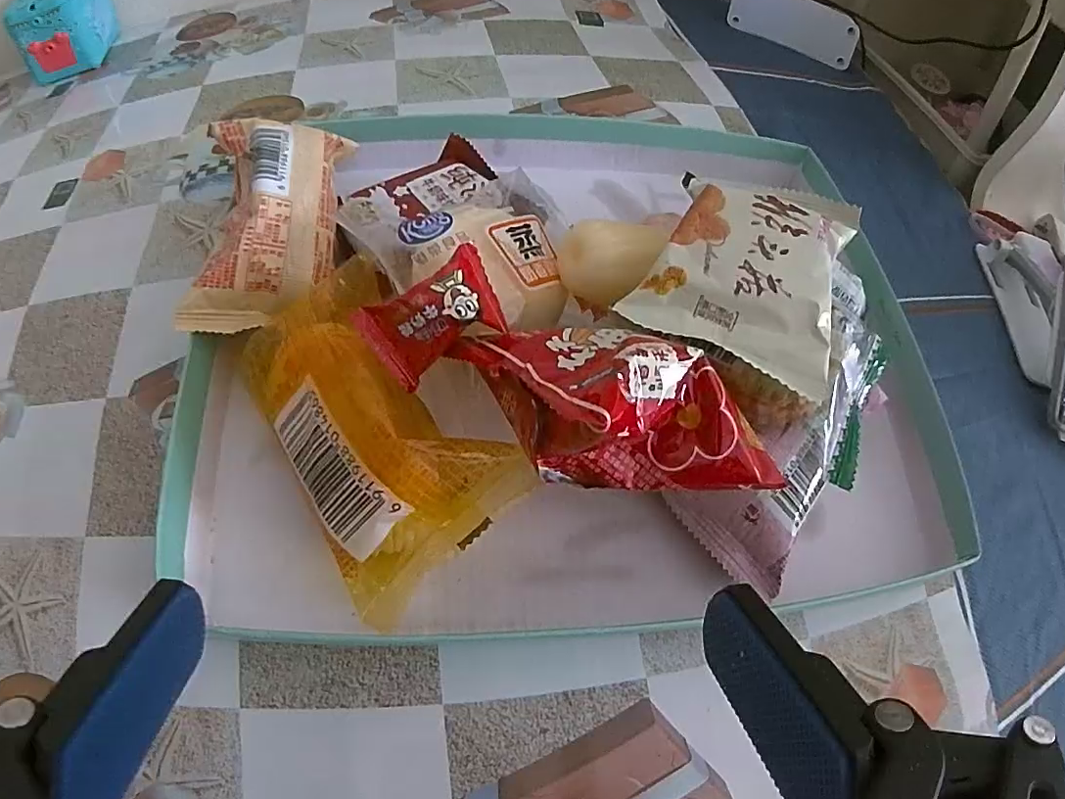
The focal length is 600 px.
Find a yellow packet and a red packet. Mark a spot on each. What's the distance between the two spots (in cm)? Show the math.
Yellow packet: pixel (396, 494), depth ≈ 16.4 cm
Red packet: pixel (424, 322), depth ≈ 17.1 cm
Offset in the image plane ≈ 4.9 cm
Depth offset = 17.1 − 16.4 = 0.7 cm
Distance = √(offset in the image plane² + depth offset²) = √(4.9² + 0.7²) = 4.9 cm
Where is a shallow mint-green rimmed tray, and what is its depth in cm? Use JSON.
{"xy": [576, 560], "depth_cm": 19.7}
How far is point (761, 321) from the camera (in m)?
0.157
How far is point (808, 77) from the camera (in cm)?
37.2
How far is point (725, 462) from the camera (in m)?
0.149
